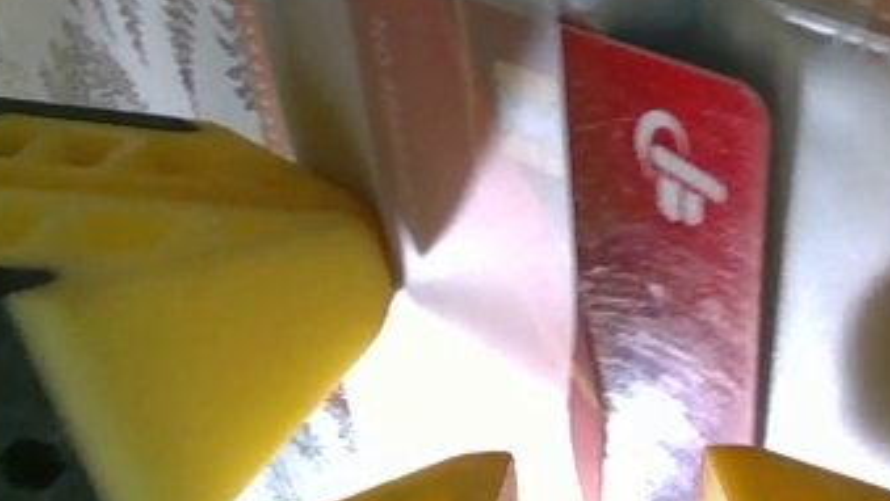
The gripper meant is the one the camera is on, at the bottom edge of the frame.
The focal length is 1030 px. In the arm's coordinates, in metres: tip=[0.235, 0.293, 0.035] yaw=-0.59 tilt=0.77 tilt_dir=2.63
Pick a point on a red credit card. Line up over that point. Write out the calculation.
Red credit card: pixel (662, 226)
Spot straight below the gripper: (707, 412)
Offset right in the picture ~ -0.005 m
Offset up in the picture ~ 0.021 m
Picture right, in the arm's axes = (cos(yaw), sin(yaw)) = (cos(-0.59), sin(-0.59)) = (0.831, -0.556)
Picture up, in the arm's axes = (-sin(yaw), cos(yaw)) = (0.556, 0.831)
Move = offset right * picture right + offset up * picture up = -0.005 * (0.831, -0.556) + 0.021 * (0.556, 0.831) = (0.008, 0.020) m
Target = tip + move = (0.235, 0.293) + (0.008, 0.020) = (0.243, 0.313) m
Distance to move = sqrt(0.008**2 + 0.020**2) = 0.022 m
Lined up already (within 0.02 m)? 0.022 >= 0.02, so no
